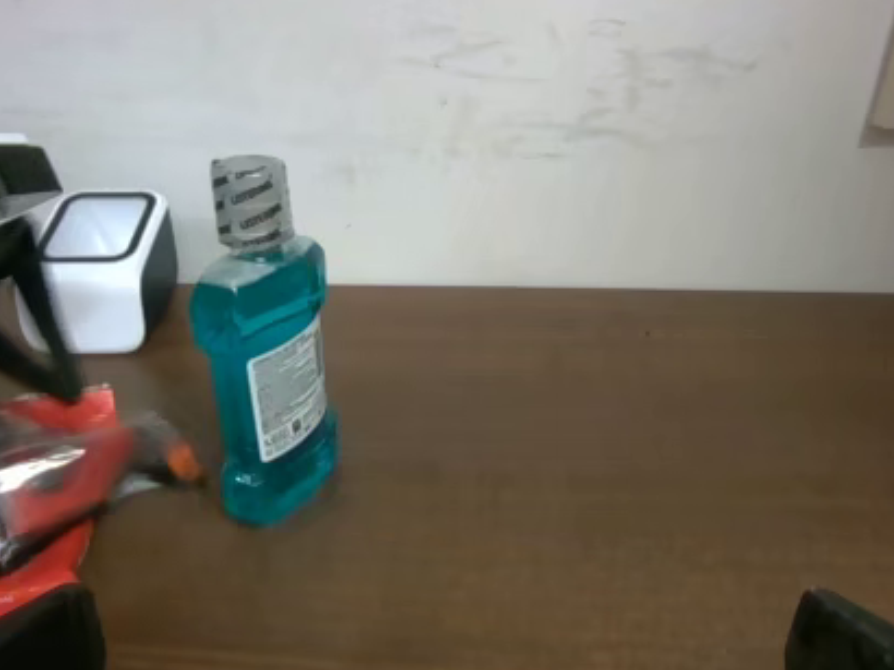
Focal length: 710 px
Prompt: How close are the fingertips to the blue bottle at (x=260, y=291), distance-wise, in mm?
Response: Looks like 230 millimeters.

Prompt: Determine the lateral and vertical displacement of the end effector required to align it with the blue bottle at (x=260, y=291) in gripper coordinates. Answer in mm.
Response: The gripper should go 78 millimeters to the left and 26 millimeters down.

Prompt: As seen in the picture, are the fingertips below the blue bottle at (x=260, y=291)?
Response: Yes.

